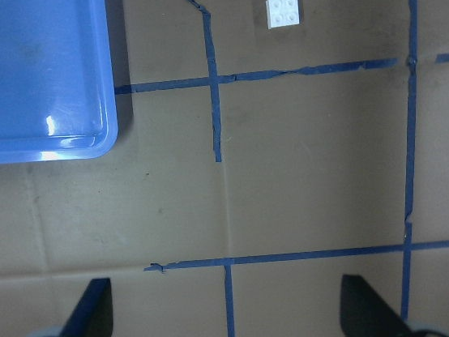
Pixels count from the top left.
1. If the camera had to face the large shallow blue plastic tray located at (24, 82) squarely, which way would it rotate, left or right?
left
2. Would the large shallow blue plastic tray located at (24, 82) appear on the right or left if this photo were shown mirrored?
right
